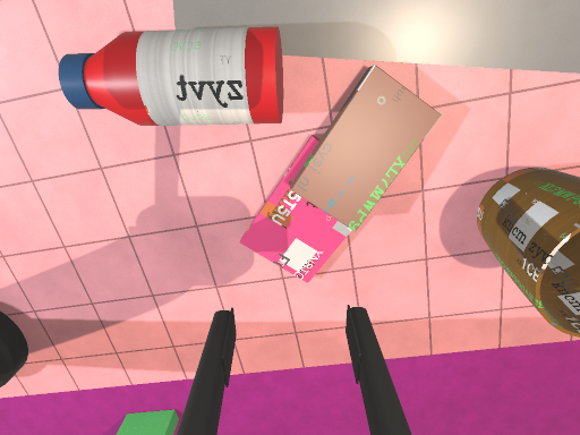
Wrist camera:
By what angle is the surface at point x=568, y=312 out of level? 89 deg
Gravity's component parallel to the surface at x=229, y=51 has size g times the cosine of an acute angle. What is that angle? 58 deg
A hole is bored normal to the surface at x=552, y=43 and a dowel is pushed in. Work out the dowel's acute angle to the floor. 90 deg
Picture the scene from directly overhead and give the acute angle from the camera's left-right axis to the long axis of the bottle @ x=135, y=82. 2 deg
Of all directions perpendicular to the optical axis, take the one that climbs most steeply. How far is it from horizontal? 24 deg
